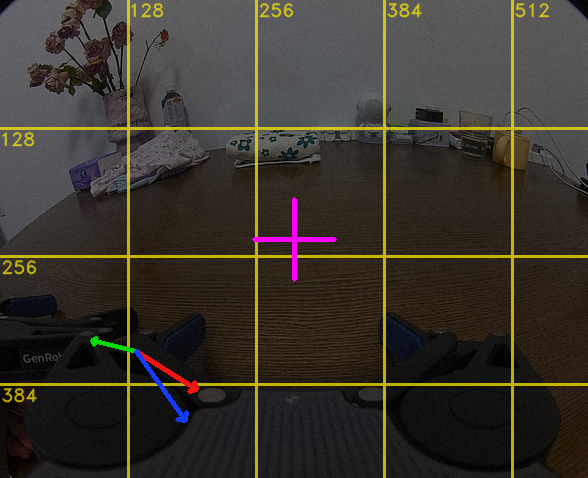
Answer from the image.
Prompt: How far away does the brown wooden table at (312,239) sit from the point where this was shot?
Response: 25.8cm

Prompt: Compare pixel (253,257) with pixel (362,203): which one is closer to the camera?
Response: pixel (253,257)

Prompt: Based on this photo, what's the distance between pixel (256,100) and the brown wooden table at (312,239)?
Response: 58.4cm

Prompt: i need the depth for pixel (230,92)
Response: 66.1cm

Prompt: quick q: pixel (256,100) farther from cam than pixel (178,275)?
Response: yes

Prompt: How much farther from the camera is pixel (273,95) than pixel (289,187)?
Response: 27.8cm

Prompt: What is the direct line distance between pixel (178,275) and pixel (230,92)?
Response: 63.5cm

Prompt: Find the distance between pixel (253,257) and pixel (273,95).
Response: 59.5cm

